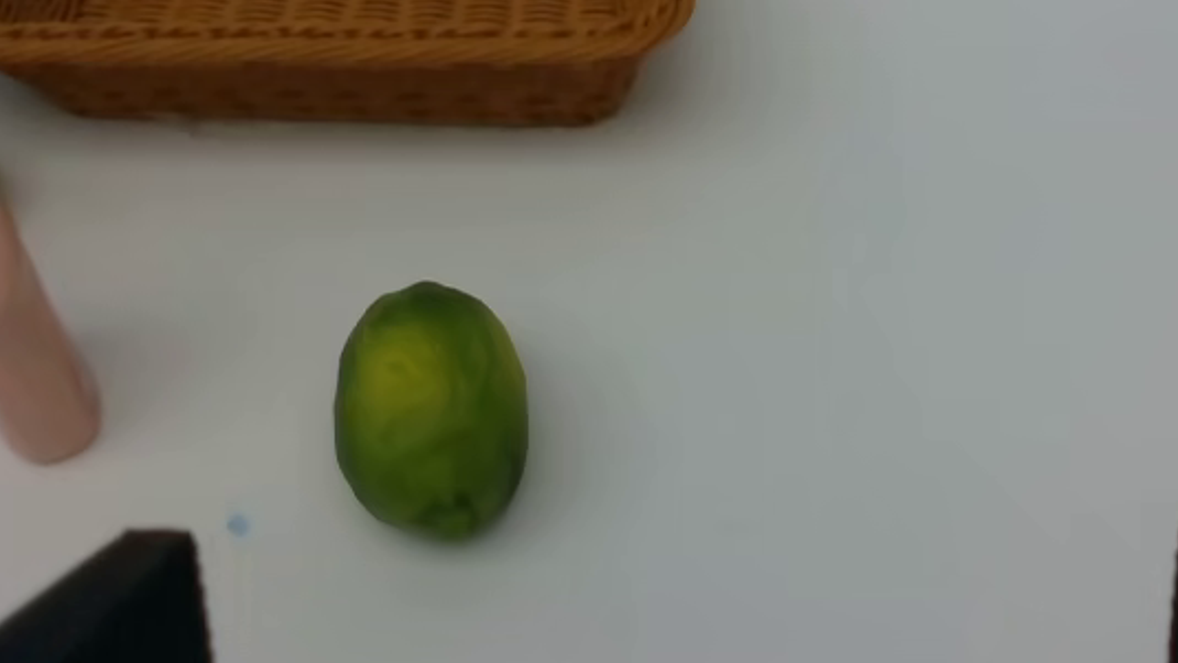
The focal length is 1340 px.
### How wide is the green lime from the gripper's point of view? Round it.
about 6 centimetres

